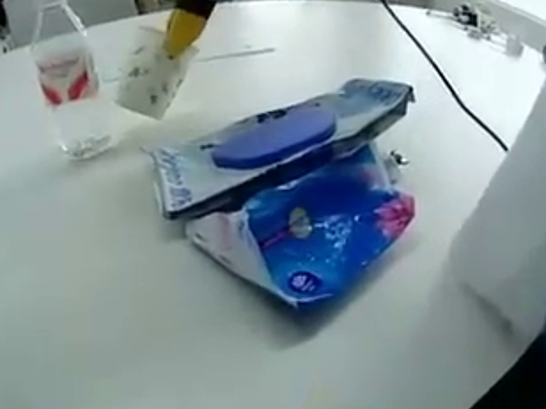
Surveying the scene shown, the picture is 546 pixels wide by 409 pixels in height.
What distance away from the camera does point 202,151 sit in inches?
12.47

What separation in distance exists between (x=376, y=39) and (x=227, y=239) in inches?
29.26

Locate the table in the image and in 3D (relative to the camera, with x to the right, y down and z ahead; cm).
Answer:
(0, 300), at (-18.1, 6.1, 19.7)

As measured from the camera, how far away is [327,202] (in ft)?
0.813

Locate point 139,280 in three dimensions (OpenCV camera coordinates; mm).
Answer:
(-84, 48, 222)

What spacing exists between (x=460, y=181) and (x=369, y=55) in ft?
1.308

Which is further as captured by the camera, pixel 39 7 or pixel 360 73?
pixel 360 73

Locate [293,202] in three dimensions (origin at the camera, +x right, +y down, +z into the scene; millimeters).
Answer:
(13, -1, 229)

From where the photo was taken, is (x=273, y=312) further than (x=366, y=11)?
No

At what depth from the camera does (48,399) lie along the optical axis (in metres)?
0.151

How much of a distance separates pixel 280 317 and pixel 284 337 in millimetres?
13

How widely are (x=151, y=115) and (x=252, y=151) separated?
0.411 feet

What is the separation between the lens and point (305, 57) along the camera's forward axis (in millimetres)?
602

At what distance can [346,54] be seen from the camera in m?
0.642

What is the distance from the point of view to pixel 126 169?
32.0cm

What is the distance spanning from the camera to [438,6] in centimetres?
221.0

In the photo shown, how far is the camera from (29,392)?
15.2 centimetres

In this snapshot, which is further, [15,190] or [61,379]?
[15,190]
